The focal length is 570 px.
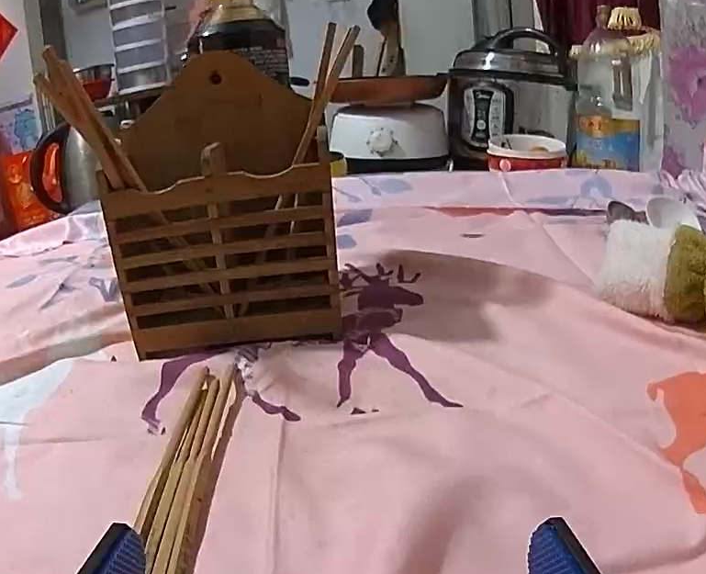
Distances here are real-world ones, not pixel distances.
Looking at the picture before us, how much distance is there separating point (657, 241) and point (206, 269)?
30.4 cm

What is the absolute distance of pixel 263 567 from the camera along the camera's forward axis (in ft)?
0.626

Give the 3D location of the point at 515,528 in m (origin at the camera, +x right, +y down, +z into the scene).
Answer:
(0.064, 0.091, 0.197)

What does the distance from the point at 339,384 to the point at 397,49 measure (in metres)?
2.322

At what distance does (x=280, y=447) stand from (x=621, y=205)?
1.486ft

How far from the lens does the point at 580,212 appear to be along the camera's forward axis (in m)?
0.612

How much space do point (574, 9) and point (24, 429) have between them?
3.853 ft

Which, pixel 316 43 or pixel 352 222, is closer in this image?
pixel 352 222

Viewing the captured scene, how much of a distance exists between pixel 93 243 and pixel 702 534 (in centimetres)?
69.7

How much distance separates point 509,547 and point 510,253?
13.26 inches

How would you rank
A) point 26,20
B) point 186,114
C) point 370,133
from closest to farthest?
1. point 186,114
2. point 370,133
3. point 26,20

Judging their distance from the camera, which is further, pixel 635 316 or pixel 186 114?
pixel 186 114

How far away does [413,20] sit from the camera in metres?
2.217

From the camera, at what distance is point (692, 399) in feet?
0.862

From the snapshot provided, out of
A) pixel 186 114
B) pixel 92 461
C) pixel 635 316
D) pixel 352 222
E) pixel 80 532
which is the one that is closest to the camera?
pixel 80 532

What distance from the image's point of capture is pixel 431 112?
1009mm

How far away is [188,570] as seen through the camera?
0.191m

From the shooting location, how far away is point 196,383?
31.7cm

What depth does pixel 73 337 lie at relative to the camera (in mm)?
380

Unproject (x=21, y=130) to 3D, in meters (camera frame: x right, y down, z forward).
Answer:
(-1.492, -0.774, 2.209)

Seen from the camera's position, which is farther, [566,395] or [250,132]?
[250,132]

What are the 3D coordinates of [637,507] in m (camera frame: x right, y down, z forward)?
(0.118, 0.086, 0.197)

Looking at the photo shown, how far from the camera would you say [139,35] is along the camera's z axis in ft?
6.775
